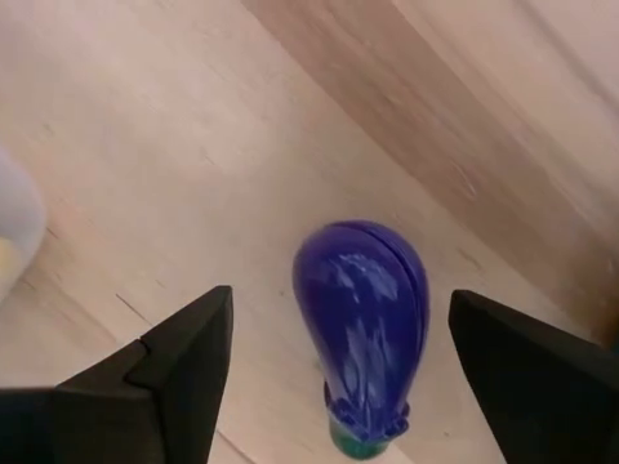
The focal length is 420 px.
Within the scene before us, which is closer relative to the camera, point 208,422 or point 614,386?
point 614,386

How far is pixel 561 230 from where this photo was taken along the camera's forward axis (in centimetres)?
12.4

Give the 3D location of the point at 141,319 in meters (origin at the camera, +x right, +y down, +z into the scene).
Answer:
(-0.060, 0.031, 0.148)

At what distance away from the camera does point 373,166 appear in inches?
4.94

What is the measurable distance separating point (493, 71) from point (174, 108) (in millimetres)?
93

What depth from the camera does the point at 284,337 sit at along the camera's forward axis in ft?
0.470

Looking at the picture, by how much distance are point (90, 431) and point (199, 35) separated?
11.1cm

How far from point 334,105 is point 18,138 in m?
0.104

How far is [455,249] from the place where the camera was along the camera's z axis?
0.129 meters

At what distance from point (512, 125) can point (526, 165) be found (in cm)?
1.2

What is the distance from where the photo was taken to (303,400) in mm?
149

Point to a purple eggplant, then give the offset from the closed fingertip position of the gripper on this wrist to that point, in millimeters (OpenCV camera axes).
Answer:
(363,309), offset (5, 0, -3)

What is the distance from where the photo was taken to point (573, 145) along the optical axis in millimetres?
118

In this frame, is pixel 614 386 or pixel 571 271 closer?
pixel 614 386

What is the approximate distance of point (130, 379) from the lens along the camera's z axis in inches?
2.37

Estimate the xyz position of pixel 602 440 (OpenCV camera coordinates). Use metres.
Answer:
(0.045, 0.032, 0.064)

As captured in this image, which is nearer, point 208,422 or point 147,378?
point 147,378

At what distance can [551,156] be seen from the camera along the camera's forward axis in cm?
12.0
